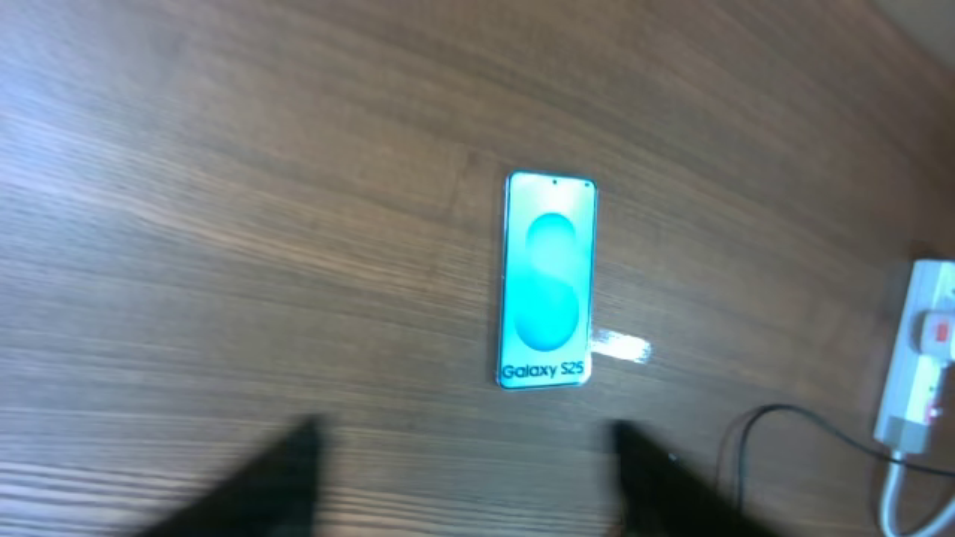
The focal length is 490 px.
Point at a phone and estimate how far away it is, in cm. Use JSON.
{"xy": [548, 200], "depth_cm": 33.2}
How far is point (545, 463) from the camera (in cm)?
34.3
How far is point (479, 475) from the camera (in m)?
0.323
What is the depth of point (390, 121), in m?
0.295
